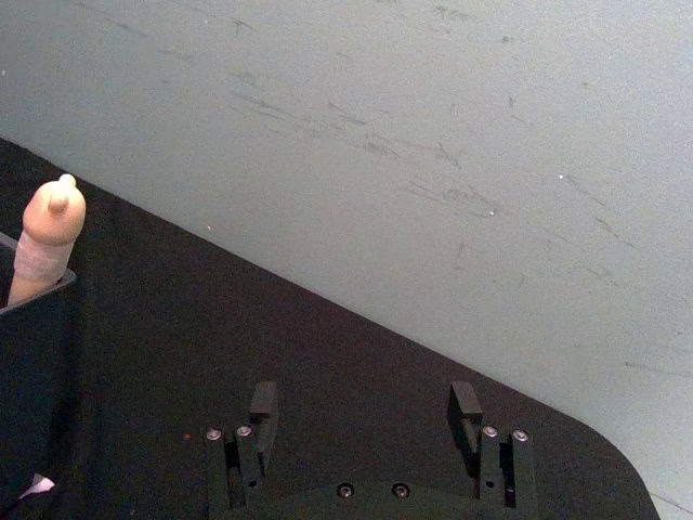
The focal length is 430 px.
Which is the closer of the two, point (238, 124) or the handle located at (47, 239)?
a) point (238, 124)
b) the handle located at (47, 239)
Answer: b
Which is the closer of the two, point (482, 355) or point (565, 24)?
a) point (565, 24)
b) point (482, 355)
Answer: a
Which is the closer of the two, point (562, 483) or point (452, 288)?
a) point (562, 483)
b) point (452, 288)
Answer: a
Which is the closer of the two, point (478, 336) or point (534, 152)?
a) point (478, 336)
b) point (534, 152)
Answer: b
Based on this photo, what's the distance between the handle located at (47, 239) and point (534, 152)?
a) 59.7 centimeters
b) 34.6 centimeters
Answer: b
Any idea how far point (238, 124) is from point (565, 24)?
a) 14.3 centimeters
b) 7.0 centimeters
c) 59.9 centimeters
d) 29.3 centimeters
Answer: d
